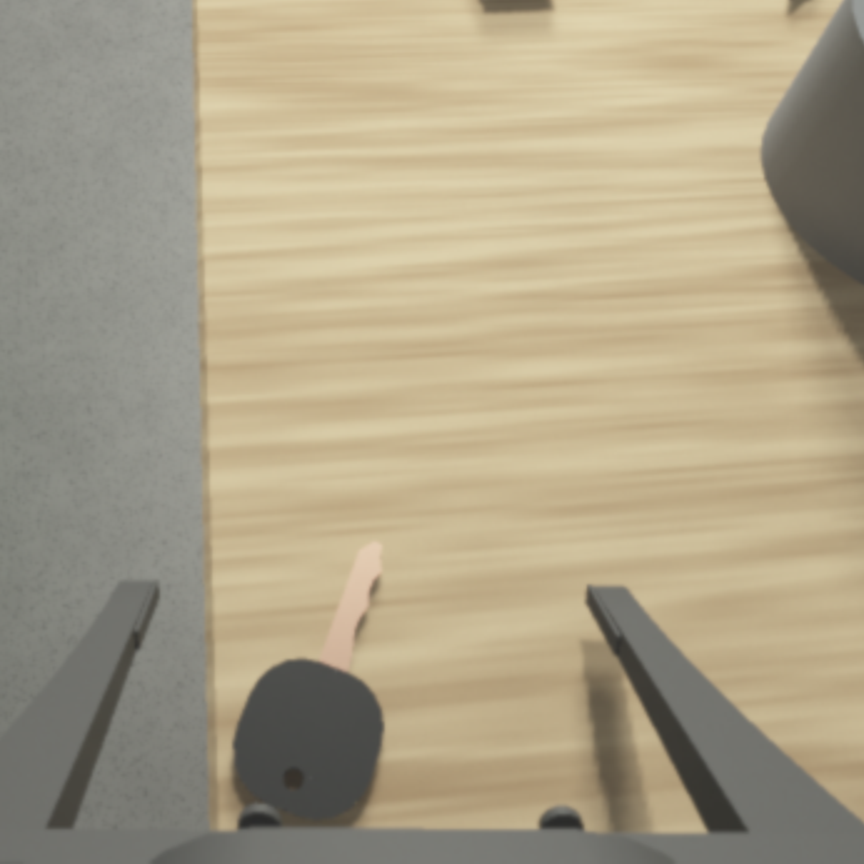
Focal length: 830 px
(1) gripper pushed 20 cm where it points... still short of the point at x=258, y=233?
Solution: Nope
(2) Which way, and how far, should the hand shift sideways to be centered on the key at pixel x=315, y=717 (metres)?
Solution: Left: 0.012 m
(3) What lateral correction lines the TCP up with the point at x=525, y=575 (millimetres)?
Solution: Right: 34 mm
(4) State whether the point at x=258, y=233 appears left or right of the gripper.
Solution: Left
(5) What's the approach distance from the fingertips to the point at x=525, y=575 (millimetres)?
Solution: 9 mm
